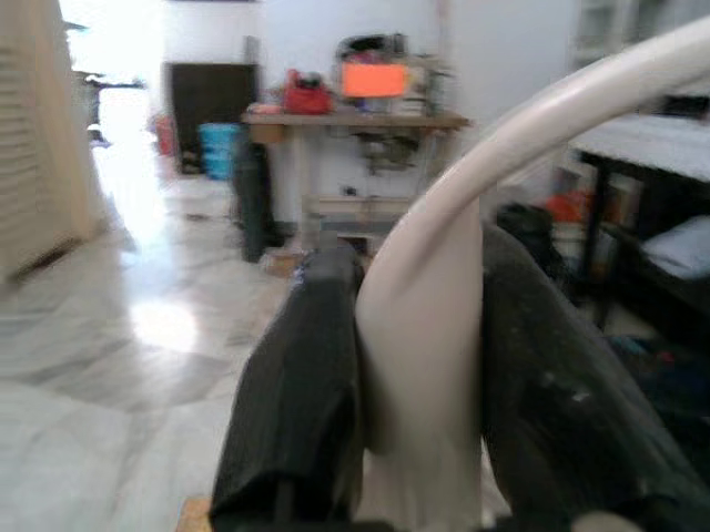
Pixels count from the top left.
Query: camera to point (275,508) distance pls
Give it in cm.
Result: 8.5 centimetres.
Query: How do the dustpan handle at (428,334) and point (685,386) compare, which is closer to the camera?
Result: The dustpan handle at (428,334).
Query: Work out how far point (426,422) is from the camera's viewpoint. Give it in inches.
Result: 2.7 inches.
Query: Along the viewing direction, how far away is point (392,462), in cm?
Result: 7.3 centimetres.
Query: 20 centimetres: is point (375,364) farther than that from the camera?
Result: No.
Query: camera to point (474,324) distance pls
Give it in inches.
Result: 2.6 inches.
